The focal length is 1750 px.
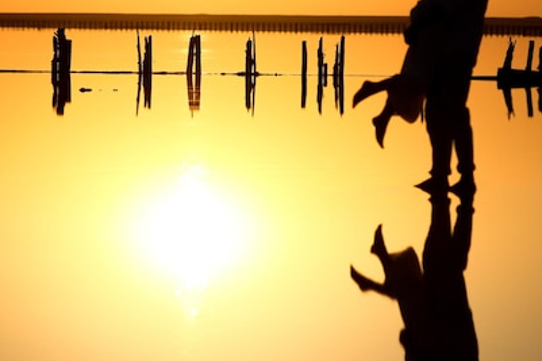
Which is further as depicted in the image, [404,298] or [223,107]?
[223,107]

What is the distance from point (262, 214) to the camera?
1101 centimetres

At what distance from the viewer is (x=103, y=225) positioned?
1026 centimetres

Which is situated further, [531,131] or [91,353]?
[531,131]

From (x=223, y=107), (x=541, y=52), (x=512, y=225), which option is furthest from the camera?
(x=541, y=52)

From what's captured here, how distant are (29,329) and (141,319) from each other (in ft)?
1.57

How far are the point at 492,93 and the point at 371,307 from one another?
27446mm

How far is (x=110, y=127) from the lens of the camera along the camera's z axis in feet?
68.6

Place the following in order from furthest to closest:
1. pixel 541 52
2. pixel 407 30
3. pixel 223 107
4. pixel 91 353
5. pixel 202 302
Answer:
pixel 541 52 > pixel 223 107 > pixel 407 30 > pixel 202 302 > pixel 91 353

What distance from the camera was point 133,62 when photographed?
58.4 meters

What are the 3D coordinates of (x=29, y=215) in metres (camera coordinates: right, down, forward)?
(-1.48, 0.22, 10.69)

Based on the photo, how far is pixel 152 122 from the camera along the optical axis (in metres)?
22.5

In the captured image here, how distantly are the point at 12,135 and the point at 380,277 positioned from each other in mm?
11220

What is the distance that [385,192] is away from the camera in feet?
41.9

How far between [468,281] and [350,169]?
6.77 meters

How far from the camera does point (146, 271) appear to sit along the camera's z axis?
27.3ft

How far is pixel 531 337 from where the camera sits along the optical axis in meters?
6.59

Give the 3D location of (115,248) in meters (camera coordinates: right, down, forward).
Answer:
(-0.82, 0.36, 9.19)

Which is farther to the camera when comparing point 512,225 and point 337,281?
point 512,225

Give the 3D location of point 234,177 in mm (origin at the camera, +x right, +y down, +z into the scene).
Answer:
(-290, -21, 13881)

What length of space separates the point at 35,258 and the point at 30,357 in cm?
272

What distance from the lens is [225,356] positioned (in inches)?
242

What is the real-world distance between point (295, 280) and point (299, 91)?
92.1 feet
